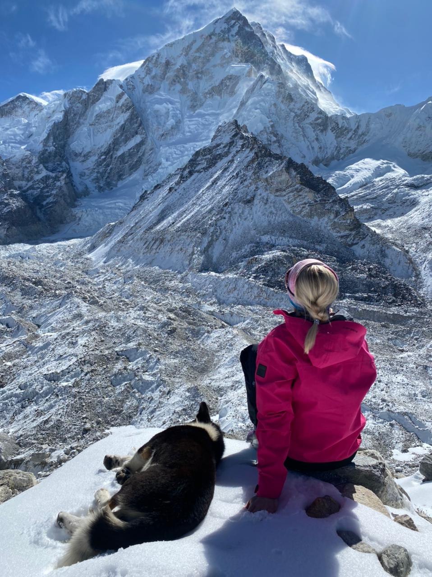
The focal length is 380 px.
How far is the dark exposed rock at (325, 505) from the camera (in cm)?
240.4
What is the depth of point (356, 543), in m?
2.160
